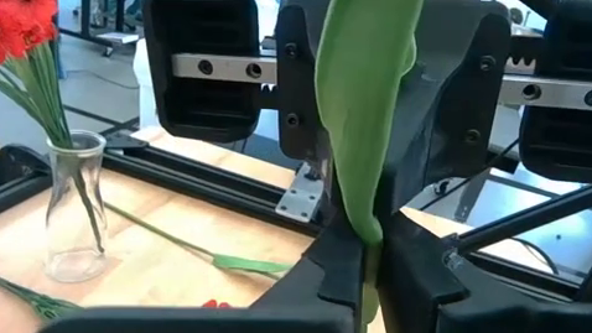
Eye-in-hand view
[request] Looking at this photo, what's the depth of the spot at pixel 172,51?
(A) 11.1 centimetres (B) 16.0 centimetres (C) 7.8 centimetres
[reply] (B) 16.0 centimetres
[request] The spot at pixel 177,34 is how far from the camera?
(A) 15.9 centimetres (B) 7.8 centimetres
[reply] (A) 15.9 centimetres
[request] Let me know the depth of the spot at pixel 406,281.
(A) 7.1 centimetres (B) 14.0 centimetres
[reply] (A) 7.1 centimetres
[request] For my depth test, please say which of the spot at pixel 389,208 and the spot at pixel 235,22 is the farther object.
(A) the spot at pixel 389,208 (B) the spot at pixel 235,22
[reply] (B) the spot at pixel 235,22
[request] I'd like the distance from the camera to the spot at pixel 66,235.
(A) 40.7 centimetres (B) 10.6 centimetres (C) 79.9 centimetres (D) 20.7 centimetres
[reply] (A) 40.7 centimetres
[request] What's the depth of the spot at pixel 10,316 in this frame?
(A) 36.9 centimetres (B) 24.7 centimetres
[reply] (A) 36.9 centimetres
